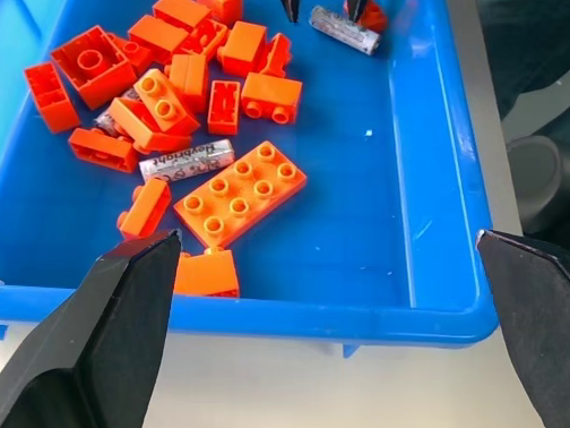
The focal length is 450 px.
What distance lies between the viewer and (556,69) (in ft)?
2.185

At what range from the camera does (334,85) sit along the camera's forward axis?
0.820 ft

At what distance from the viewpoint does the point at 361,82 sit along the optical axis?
253 mm

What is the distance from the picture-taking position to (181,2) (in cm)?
25.3

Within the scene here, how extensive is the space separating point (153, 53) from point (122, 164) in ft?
0.227

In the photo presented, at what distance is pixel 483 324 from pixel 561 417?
0.076 m

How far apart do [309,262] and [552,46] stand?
2.019 feet

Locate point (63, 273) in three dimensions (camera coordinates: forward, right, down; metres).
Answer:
(0.187, -0.093, 0.025)

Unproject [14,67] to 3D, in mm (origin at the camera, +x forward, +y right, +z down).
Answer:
(217, -131, -71)

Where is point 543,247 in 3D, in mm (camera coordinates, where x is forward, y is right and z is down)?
(75, 45, 6)

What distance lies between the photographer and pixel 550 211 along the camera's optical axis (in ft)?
1.107

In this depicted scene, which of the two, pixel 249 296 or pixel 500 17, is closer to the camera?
pixel 249 296

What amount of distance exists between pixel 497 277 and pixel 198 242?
0.139 meters

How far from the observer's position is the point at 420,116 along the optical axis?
208 mm

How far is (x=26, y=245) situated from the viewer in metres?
0.191

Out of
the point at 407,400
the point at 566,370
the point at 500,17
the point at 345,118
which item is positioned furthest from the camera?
the point at 500,17

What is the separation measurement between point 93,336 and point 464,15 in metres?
0.304

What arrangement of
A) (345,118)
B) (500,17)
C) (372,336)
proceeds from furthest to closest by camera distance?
(500,17)
(345,118)
(372,336)

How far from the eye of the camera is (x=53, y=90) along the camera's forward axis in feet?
0.713

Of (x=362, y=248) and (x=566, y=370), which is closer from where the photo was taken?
(x=566, y=370)

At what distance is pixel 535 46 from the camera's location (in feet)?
2.039

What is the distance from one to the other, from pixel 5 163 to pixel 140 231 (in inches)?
3.00
